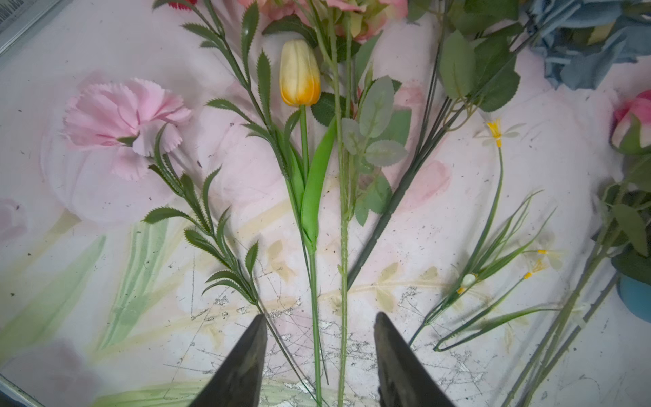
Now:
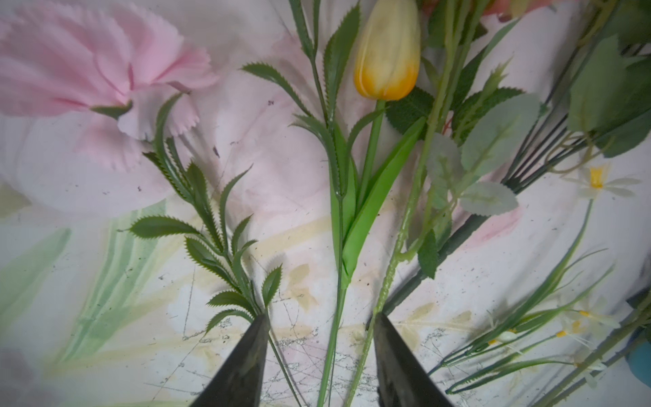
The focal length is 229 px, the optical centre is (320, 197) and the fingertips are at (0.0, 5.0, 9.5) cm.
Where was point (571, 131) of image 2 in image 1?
[456, 99]
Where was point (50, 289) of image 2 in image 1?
[92, 285]
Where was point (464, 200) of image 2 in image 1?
[369, 158]
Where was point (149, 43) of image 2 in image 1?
[146, 97]
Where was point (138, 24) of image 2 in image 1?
[139, 87]
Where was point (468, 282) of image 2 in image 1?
[424, 239]
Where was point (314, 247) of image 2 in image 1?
[282, 225]
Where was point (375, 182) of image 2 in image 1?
[310, 161]
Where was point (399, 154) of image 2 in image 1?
[323, 138]
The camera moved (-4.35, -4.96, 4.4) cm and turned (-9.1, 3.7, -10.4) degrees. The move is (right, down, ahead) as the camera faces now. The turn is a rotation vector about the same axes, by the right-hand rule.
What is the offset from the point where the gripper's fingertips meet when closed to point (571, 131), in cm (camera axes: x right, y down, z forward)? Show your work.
Match in image 1: (456, 99)
Lens distortion: small
With the camera's turn undone = (456, 99) rotated by (9.1, -3.7, 10.4) degrees = (465, 85)
Disparity in x = 465 - 571 = -106 px
Pixels from centre = 465 - 320 = 145 px
Depth = (focal length · move right - pixels from centre · move ahead) / disparity = (229 · (-4.35) - 145 · 4.4) / (-106) = (-996.15 - 638) / (-106) = -1634.15 / (-106) = 15.4 cm
Right of the camera ≈ 17.0 cm
Down from the camera ≈ -4.2 cm
Offset = (right, down, depth) - fingertips = (17.0, -4.2, 15.4) - (0.0, 5.0, 9.5) = (17.0, -9.2, 5.9) cm
Between the fingers? no
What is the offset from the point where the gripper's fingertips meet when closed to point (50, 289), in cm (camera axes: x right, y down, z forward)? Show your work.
Match in image 1: (92, 285)
Lens distortion: small
With the camera's turn undone = (92, 285) rotated by (9.1, -3.7, 10.4) degrees = (60, 206)
Disparity in y = 206 - 289 = -83 px
Pixels from centre = 206 - 197 = 9 px
Depth = (focal length · move down - pixels from centre · move ahead) / disparity = (229 · (-4.96) - 9 · 4.4) / (-83) = (-1135.84 - 39.6) / (-83) = -1175.44 / (-83) = 14.2 cm
Right of the camera ≈ -16.9 cm
Down from the camera ≈ 5.4 cm
Offset = (right, down, depth) - fingertips = (-16.9, 5.4, 14.2) - (0.0, 5.0, 9.5) = (-16.9, 0.4, 4.7) cm
Between the fingers? no
